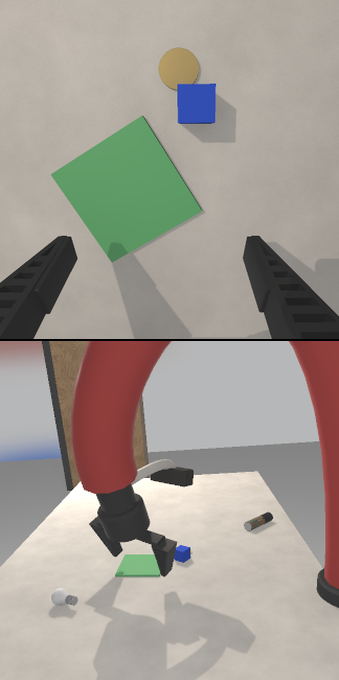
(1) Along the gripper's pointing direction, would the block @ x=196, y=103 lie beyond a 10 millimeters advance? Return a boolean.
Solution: True
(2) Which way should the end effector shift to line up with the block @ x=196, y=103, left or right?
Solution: right
